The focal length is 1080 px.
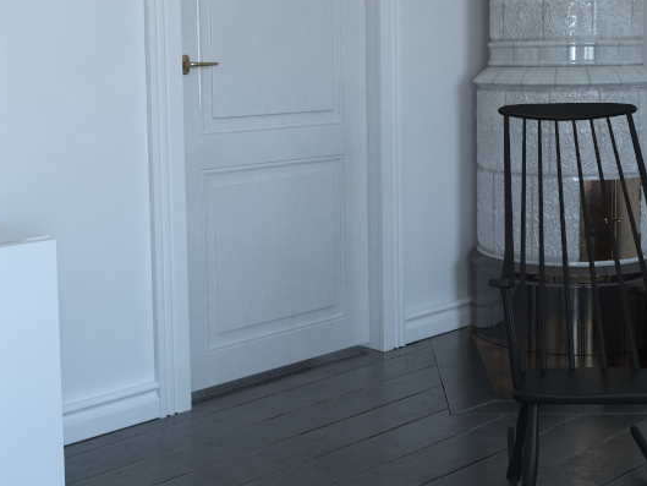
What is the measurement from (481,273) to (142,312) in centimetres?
150

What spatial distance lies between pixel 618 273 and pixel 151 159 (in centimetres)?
145

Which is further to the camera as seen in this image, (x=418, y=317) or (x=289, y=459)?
(x=418, y=317)

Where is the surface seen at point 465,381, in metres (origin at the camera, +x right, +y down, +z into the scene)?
(0.50, 0.48, 3.84)

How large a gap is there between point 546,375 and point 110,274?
137 centimetres

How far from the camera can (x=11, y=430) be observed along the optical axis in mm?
2548

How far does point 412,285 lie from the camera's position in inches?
171

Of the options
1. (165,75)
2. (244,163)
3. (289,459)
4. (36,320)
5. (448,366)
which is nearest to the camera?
(36,320)

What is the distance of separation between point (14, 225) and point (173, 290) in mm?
597

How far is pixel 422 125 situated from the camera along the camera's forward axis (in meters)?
4.27

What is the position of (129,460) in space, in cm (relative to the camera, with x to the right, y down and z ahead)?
(-56, 62, 316)

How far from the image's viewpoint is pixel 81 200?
3.24 meters

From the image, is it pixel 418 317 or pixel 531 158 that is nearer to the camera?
pixel 531 158

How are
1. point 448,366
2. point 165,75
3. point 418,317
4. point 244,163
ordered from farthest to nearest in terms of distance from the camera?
point 418,317 > point 448,366 > point 244,163 > point 165,75

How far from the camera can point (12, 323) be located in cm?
251

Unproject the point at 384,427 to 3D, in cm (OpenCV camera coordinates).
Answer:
(19, 57, 340)

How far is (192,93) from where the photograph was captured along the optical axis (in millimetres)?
3535

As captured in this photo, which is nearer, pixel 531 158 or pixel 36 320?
pixel 36 320

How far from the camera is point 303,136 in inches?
154

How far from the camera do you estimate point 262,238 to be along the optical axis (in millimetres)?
3824

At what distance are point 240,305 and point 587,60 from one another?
1578 millimetres

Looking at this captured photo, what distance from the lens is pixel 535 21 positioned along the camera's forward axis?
4031 mm

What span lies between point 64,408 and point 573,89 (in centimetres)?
213
